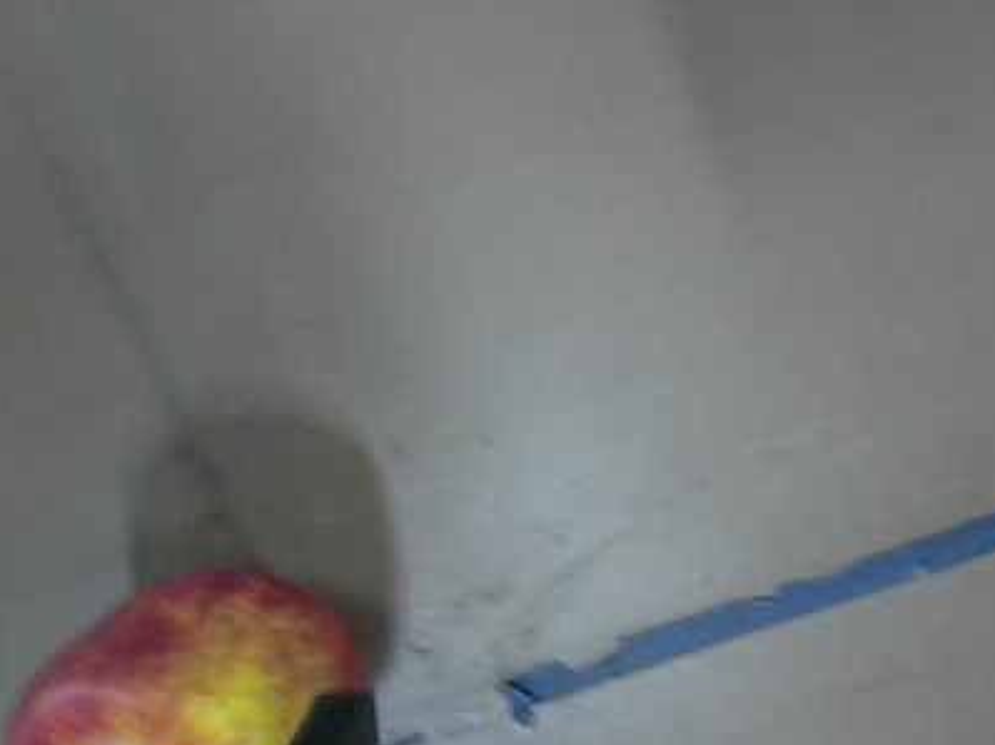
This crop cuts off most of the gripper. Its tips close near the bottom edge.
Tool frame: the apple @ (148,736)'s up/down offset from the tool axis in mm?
down: 38 millimeters

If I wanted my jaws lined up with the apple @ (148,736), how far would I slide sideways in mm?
left: 112 millimeters

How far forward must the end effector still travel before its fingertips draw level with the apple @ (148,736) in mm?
71 millimeters

